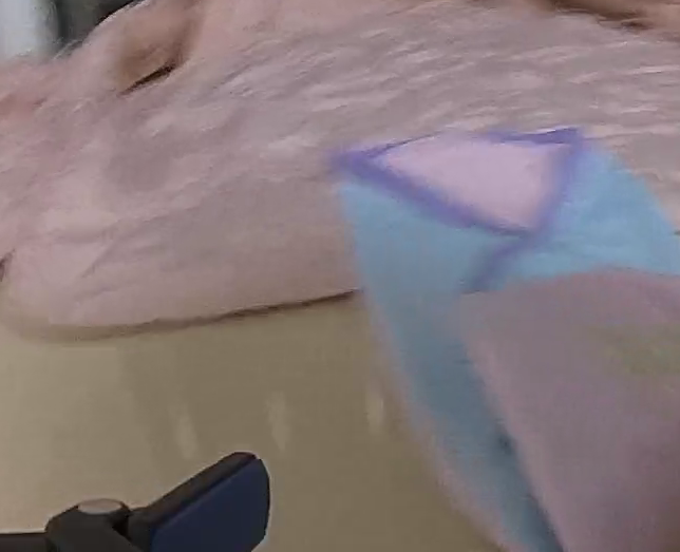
the spot at pixel column 25, row 408 camera depth: 286 mm.
point-to-point distance the spot at pixel column 375, row 342–the spot at pixel column 135, row 394: 92 mm.
the spot at pixel column 135, row 394 observed depth: 286 mm.
